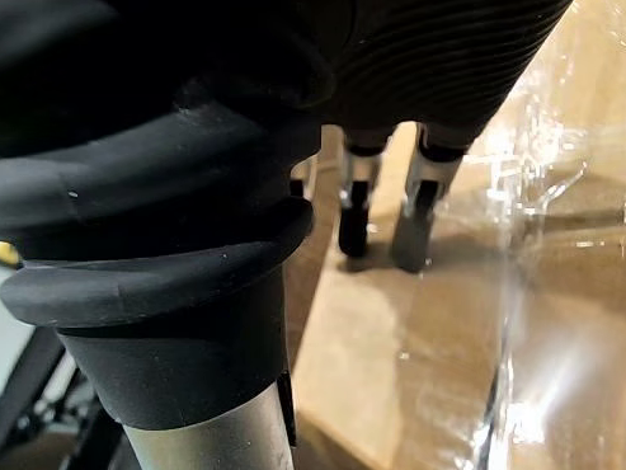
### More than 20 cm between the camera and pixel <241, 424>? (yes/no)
No

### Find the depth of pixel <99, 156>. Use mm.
51 mm

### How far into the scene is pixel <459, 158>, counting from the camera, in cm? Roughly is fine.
15 cm

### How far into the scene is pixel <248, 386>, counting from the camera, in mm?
75 mm

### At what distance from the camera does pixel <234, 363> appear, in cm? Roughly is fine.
7 cm

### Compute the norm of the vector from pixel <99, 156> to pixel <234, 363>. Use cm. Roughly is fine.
4 cm

